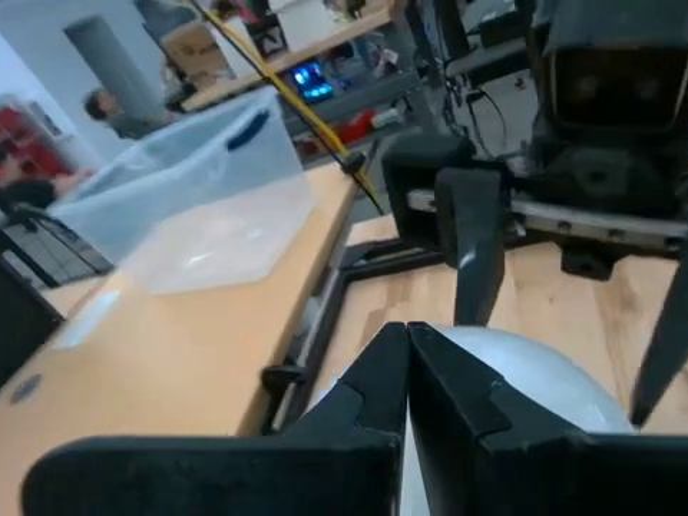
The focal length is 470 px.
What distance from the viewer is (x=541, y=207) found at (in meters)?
0.21

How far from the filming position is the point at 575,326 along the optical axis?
0.51 metres

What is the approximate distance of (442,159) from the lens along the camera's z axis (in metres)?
0.21

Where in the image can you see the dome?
(536, 381)

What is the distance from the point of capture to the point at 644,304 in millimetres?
481

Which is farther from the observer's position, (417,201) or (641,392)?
(417,201)

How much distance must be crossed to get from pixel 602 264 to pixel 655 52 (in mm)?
95

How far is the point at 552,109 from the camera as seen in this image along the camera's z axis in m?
0.19

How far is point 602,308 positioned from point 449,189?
1.298 ft

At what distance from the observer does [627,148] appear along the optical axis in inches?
7.29

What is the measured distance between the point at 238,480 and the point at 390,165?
19.9 centimetres

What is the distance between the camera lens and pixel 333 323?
711mm

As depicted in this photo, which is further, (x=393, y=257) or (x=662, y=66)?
(x=393, y=257)

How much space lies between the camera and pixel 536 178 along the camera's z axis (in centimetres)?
20.5

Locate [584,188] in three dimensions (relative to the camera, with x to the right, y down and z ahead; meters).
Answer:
(0.105, -0.030, 0.196)

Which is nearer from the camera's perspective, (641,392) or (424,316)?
(641,392)

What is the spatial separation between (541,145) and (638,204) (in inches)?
1.88

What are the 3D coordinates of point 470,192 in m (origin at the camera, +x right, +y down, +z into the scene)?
(0.056, -0.029, 0.201)
